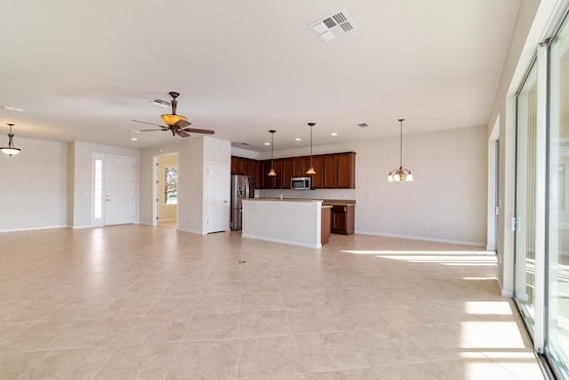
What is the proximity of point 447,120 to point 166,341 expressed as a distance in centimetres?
624

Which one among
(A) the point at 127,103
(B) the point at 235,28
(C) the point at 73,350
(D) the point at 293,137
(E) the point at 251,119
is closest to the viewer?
(C) the point at 73,350

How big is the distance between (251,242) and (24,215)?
6893 millimetres

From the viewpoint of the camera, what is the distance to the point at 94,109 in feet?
16.5

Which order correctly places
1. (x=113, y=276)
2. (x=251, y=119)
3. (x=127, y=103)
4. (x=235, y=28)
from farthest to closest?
(x=251, y=119), (x=127, y=103), (x=113, y=276), (x=235, y=28)

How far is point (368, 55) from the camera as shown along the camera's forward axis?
3.08 meters

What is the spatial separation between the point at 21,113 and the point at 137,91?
3151mm

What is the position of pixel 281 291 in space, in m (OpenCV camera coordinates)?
(-0.04, 1.22, 3.27)

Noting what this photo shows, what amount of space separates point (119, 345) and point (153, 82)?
3.22 m

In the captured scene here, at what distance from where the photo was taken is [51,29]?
260 cm

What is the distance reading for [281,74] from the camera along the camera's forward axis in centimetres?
357

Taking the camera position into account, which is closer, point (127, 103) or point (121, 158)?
point (127, 103)

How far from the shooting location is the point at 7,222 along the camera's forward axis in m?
7.47

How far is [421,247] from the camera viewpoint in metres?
6.00

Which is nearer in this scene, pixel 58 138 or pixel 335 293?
pixel 335 293

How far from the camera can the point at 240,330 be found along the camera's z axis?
2.33m

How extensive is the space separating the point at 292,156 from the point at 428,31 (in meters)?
6.67

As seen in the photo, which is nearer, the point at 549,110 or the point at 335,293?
the point at 549,110

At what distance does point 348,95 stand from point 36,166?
9113 mm

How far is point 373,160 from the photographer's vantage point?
7636 mm

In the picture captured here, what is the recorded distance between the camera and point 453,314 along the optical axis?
2651 millimetres

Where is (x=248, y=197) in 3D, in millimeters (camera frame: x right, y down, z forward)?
(-1201, 267, 9079)

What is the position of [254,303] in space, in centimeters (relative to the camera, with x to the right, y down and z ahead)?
(-32, 122, 290)
